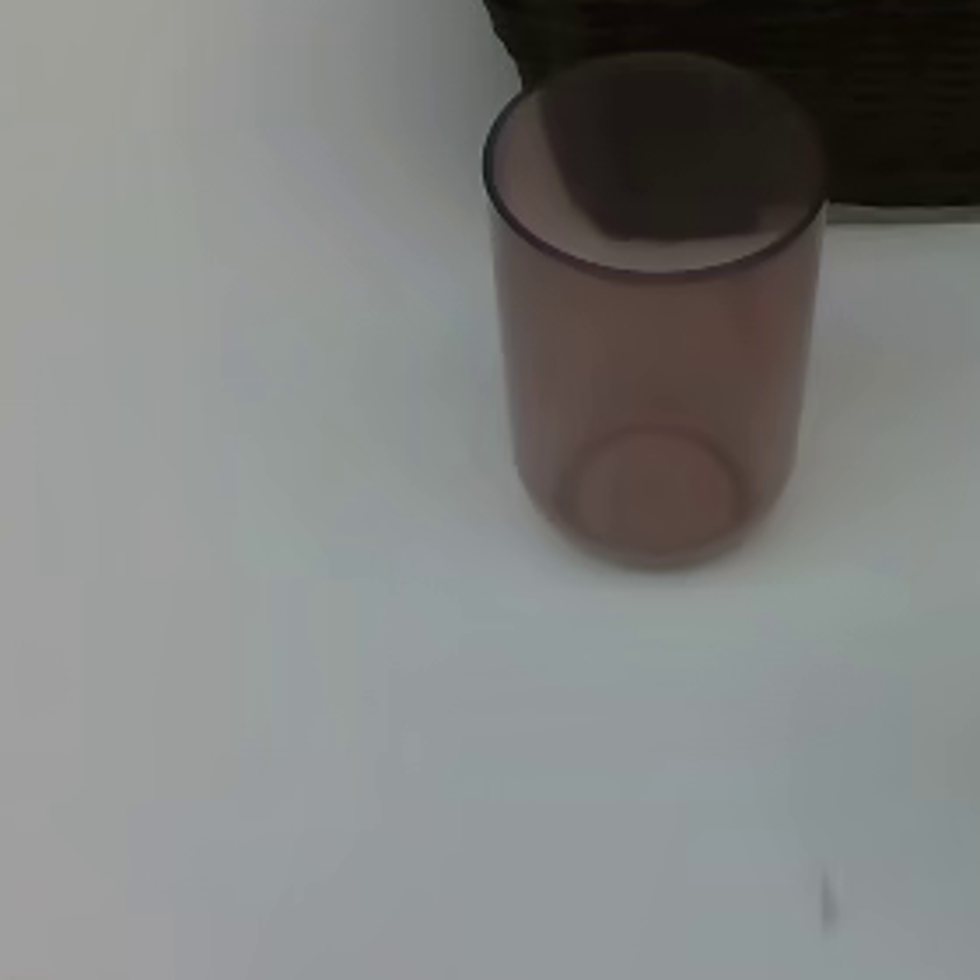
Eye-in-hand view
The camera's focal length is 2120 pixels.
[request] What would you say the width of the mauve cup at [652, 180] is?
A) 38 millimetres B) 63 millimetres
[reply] B) 63 millimetres
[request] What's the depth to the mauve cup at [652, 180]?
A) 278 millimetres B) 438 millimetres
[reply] B) 438 millimetres
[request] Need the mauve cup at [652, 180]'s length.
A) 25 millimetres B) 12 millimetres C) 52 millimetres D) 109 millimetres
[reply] D) 109 millimetres
